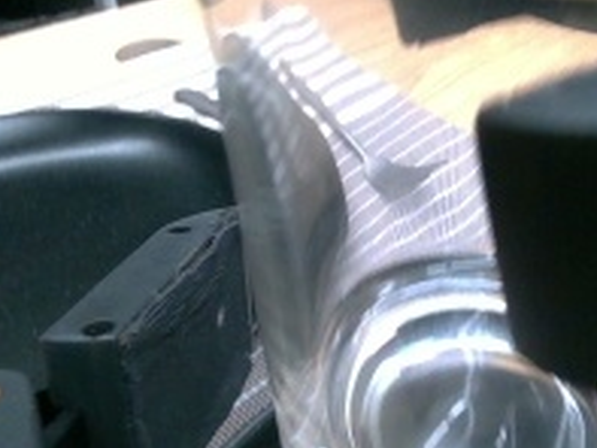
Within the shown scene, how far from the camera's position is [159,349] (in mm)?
75

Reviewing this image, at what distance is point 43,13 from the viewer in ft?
6.897

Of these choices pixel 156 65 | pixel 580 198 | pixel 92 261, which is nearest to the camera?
pixel 580 198

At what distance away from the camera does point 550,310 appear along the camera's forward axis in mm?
44

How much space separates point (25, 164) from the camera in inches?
13.26

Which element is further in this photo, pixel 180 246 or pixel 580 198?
pixel 180 246

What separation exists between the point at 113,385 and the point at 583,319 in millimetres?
47

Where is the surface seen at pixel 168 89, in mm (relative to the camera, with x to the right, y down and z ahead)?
(-78, -83, 427)

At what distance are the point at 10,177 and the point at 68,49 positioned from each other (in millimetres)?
169

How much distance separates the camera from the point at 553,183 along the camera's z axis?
0.122ft

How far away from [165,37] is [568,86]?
47.8cm

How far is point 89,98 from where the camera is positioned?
41.8 cm

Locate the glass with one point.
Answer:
[446,304]

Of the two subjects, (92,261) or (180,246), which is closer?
(180,246)

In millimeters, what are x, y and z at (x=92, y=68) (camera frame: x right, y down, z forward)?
(-128, -100, 450)

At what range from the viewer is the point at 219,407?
8.8 centimetres

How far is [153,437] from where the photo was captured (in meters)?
0.074
